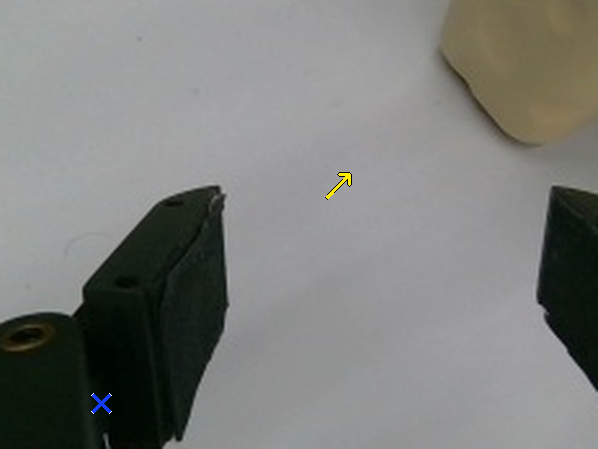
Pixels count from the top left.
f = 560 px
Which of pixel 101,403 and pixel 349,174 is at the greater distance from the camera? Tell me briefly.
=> Of pixel 101,403 and pixel 349,174, the more remote from the camera is pixel 349,174.
